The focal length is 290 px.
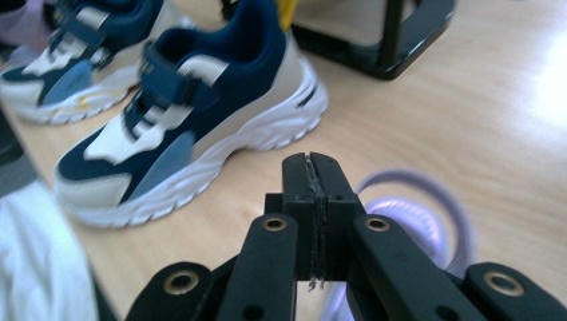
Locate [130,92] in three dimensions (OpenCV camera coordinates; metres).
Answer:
(-0.172, -0.076, 0.327)

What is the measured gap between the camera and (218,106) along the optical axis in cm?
19.5

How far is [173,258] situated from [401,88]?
9.43 inches

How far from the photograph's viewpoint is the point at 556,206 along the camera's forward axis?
0.182 m

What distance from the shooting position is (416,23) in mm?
310

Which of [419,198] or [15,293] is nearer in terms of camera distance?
[419,198]

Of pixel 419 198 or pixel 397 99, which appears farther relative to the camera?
pixel 397 99

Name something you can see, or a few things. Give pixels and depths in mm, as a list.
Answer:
- purple shoe (413, 214): 192 mm

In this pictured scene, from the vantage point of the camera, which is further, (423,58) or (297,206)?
(423,58)

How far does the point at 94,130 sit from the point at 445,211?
0.331m

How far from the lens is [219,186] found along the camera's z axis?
23.0 cm

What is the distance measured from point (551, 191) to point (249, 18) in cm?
23.5

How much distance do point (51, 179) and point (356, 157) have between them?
0.275 meters

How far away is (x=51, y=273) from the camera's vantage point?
0.278 metres

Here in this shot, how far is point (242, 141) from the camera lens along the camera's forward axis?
23.1 centimetres

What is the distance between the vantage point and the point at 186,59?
0.178 metres

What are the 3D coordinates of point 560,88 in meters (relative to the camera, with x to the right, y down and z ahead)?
(0.231, -0.059, 0.241)

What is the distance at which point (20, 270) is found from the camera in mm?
275
